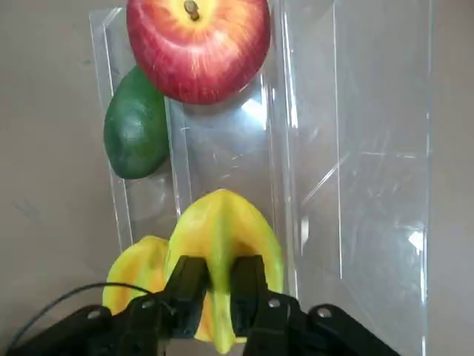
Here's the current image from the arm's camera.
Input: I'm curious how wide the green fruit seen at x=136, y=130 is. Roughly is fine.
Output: 5 cm
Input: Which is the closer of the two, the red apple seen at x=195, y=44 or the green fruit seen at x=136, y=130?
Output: The red apple
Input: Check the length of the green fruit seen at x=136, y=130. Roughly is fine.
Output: 9 cm
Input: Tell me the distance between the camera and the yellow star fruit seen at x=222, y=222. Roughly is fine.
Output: 15 cm
